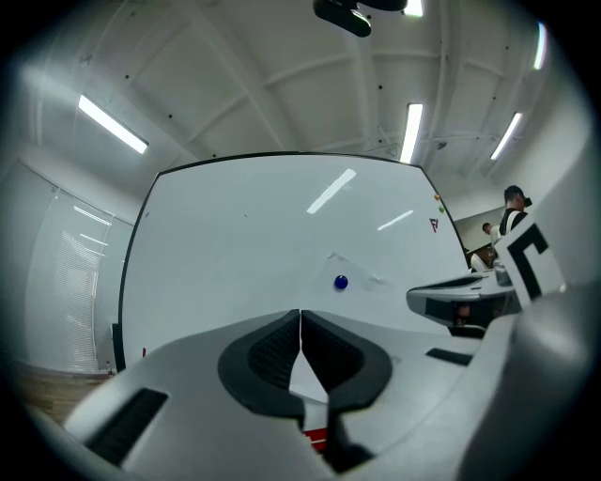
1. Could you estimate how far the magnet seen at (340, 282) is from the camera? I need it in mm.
305 mm
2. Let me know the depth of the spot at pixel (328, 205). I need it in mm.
390 mm
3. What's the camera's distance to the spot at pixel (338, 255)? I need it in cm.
33.2 cm
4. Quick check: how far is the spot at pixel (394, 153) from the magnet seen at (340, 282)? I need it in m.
2.540 m
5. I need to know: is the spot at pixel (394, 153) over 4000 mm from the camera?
nope
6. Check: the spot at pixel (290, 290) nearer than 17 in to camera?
yep
